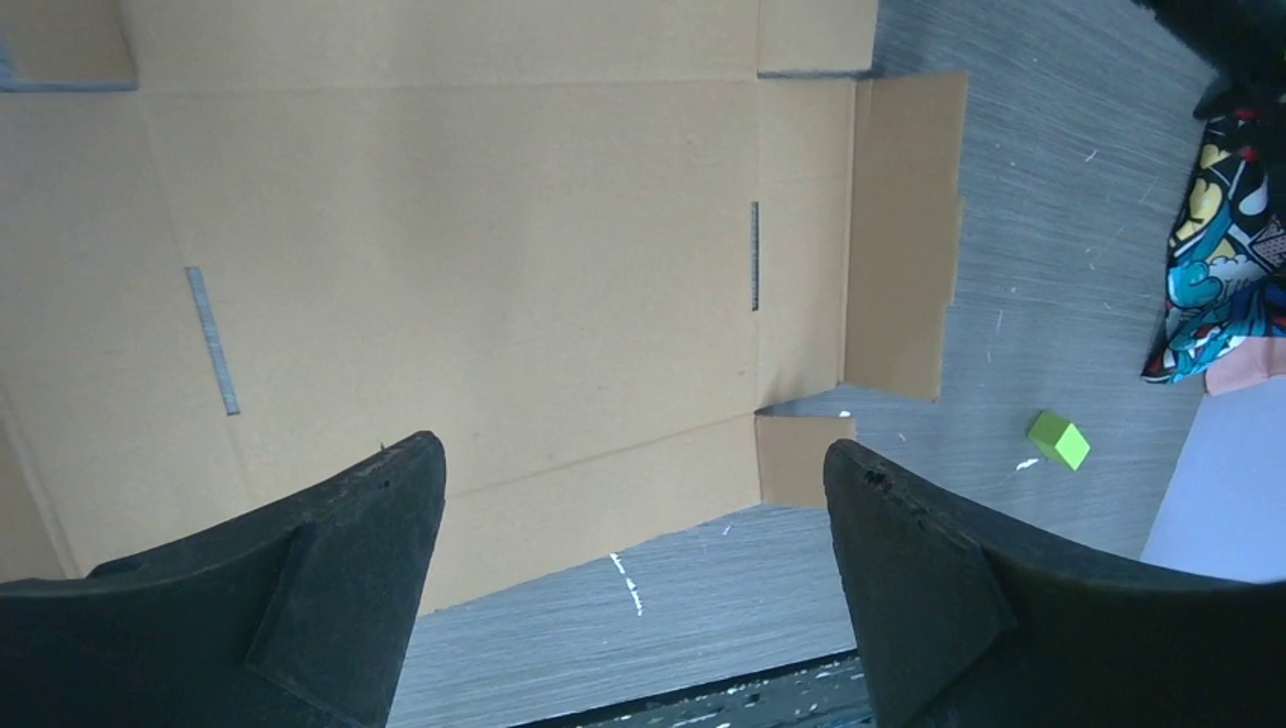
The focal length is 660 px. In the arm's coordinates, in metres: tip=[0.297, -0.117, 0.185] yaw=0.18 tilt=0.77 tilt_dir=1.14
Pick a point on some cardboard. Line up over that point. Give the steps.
Cardboard: pixel (457, 185)
Where the gripper would land: (454, 323)
Gap right in the picture ≈ 0.004 m
Gap up in the picture ≈ 0.058 m
Picture right, in the arm's axes = (cos(yaw), sin(yaw)) = (cos(0.18), sin(0.18)) = (0.984, 0.179)
Picture up, in the arm's axes = (-sin(yaw), cos(yaw)) = (-0.179, 0.984)
Move = gap right × picture right + gap up × picture up = 0.004 × (0.984, 0.179) + 0.058 × (-0.179, 0.984) = (-0.006, 0.058) m
Goal = tip + move = (0.297, -0.117) + (-0.006, 0.058) = (0.291, -0.059) m
Distance to move = √((-0.006)² + 0.058²) = 0.058 m
Lined up before the move (within 0.02 m)? 0.058 ≥ 0.02, so no
